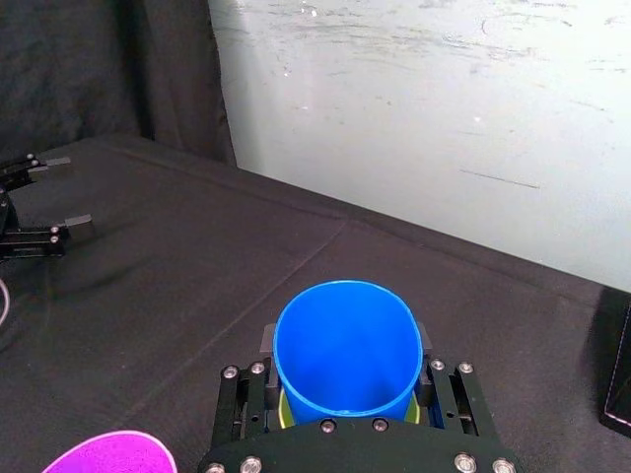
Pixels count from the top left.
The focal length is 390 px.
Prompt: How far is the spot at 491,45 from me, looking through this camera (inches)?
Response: 21.1 inches

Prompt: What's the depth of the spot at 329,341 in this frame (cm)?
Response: 19.1 centimetres

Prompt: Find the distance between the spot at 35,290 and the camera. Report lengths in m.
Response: 0.381 metres

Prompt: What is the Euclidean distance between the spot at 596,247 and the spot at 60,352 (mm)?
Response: 684 millimetres

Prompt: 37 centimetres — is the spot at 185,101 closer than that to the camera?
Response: no

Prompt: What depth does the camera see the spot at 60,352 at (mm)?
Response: 315 millimetres

